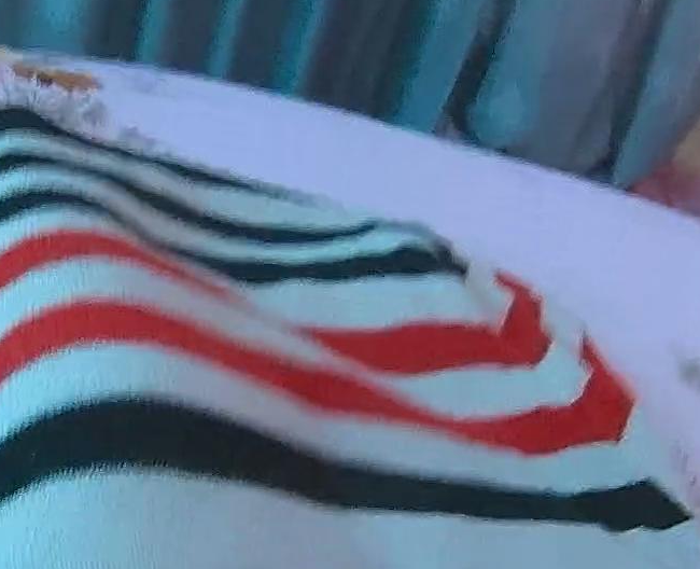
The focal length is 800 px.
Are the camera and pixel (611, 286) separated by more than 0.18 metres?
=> Yes.
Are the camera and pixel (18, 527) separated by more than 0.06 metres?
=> Yes.
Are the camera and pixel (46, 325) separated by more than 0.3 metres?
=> No.
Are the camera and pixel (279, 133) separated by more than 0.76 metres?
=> No.
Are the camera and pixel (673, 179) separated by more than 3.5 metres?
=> No.
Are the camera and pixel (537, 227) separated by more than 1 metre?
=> No.
